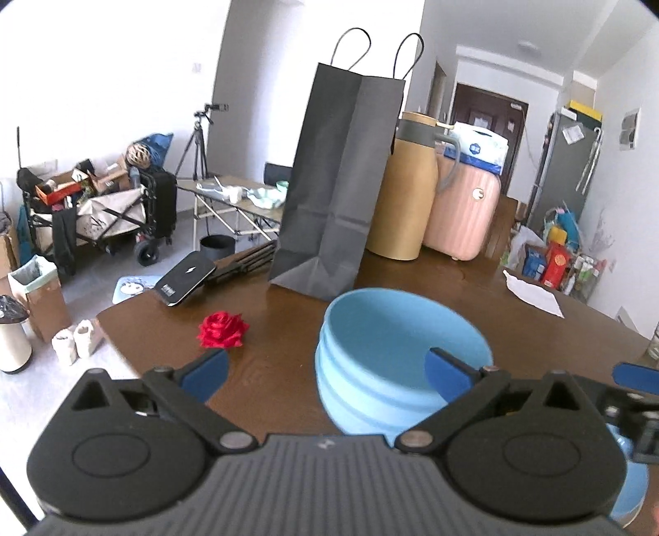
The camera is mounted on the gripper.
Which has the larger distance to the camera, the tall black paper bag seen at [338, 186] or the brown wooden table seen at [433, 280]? The brown wooden table is deeper.
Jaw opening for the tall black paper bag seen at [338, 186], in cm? I'd estimate 11.9cm.
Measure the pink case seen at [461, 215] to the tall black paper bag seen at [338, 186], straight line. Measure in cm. It comes to 40.4cm.
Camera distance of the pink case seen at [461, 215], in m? 0.668m from the camera.
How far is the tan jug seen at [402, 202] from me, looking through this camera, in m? Around 0.605m.
